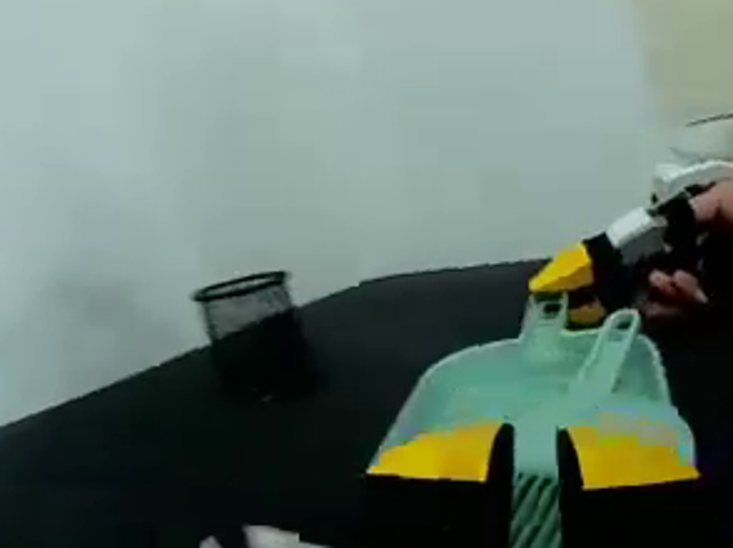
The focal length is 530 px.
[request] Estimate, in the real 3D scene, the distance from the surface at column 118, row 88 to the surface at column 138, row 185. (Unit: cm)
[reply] roughly 12.5 centimetres
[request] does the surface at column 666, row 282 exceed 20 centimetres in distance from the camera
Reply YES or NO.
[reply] YES.
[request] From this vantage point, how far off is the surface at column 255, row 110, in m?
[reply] Its depth is about 0.764 metres.
